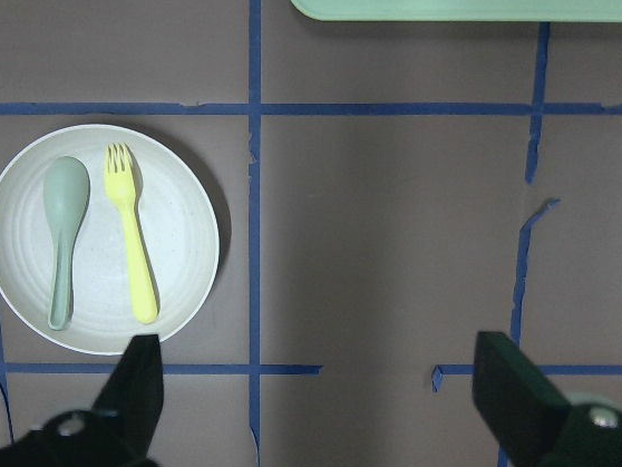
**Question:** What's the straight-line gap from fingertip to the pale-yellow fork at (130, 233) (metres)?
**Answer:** 0.322 m

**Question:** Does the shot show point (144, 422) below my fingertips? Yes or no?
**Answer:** yes

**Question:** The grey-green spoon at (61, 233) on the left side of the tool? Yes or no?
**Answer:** yes

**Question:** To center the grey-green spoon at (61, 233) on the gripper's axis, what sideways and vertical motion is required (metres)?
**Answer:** left by 0.205 m, then down by 0.033 m

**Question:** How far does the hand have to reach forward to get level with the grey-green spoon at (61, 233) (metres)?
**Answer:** 0.284 m

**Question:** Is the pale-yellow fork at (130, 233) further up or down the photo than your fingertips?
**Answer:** up

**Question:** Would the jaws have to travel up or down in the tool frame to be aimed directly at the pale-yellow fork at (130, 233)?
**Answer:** down

